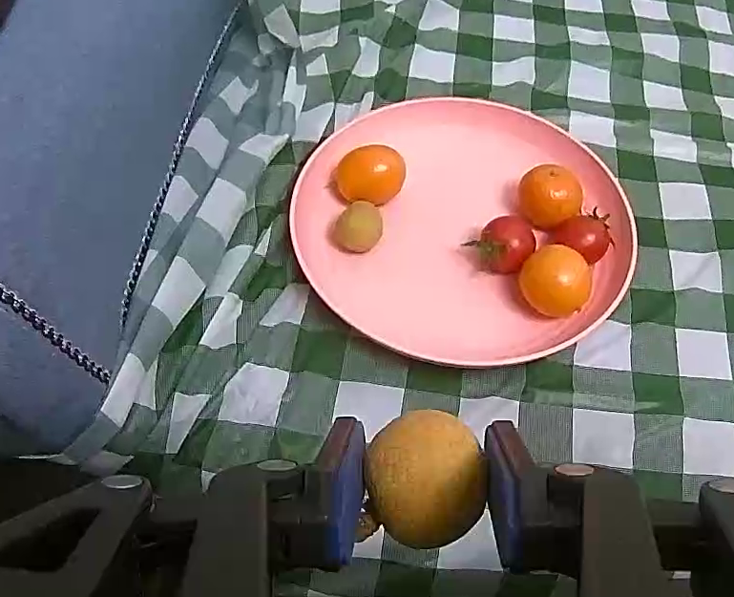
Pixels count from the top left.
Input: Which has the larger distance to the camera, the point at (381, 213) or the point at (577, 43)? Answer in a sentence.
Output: The farther one is the point at (577, 43).
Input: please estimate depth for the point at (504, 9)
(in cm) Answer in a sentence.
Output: It's about 54.4cm away.
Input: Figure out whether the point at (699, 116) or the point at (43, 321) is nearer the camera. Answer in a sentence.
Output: The point at (43, 321) is closer to the camera.
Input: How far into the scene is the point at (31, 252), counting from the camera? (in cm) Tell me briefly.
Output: About 26.6cm.
